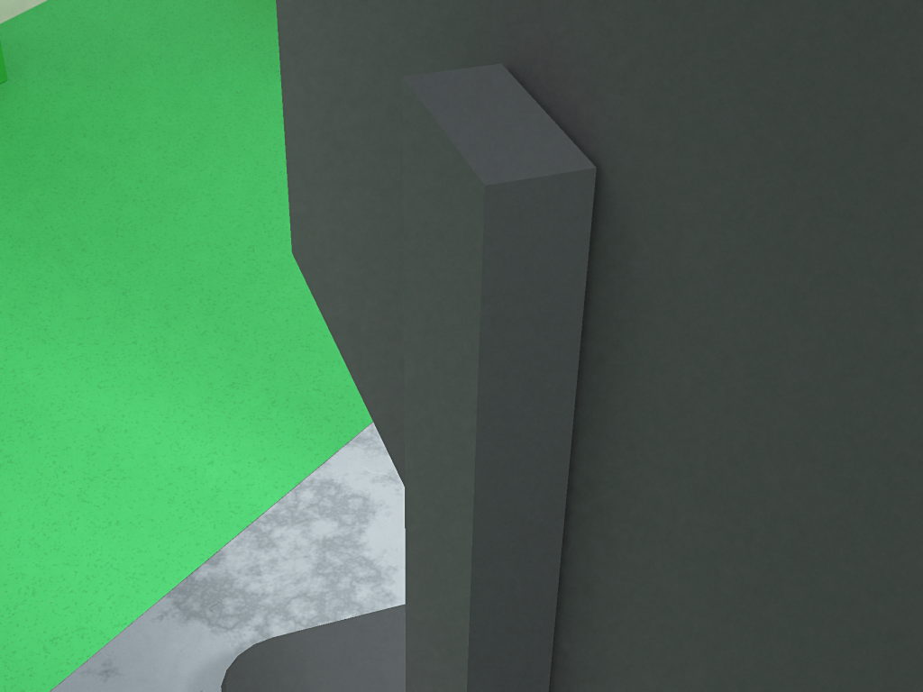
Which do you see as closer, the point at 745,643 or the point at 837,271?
the point at 837,271

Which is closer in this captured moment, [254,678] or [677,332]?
[677,332]

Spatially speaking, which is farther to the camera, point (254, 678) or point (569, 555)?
point (254, 678)

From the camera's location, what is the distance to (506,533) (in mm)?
333

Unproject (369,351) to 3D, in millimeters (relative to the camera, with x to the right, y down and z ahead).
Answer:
(-36, 2, 521)

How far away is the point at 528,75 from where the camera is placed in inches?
12.16

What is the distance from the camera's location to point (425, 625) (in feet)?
1.301

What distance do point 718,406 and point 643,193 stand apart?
4.6cm

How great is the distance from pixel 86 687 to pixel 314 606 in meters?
0.095

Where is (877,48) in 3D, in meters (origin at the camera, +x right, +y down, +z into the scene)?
(0.058, -0.041, 0.184)

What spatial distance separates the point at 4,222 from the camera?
2024mm

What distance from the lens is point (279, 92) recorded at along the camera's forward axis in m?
2.411

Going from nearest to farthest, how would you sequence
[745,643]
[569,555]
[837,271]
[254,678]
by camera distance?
[837,271]
[745,643]
[569,555]
[254,678]

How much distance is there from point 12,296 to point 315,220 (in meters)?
1.410

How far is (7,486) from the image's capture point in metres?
1.546

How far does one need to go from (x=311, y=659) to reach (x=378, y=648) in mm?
26

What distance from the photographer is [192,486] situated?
1.552 m

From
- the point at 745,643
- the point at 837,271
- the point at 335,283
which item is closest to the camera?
the point at 837,271

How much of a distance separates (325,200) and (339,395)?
1.163 metres

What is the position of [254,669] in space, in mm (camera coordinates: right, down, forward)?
(-80, 125, 511)

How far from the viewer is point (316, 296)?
0.601m

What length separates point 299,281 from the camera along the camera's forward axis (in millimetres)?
1908

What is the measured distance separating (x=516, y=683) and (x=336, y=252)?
228mm
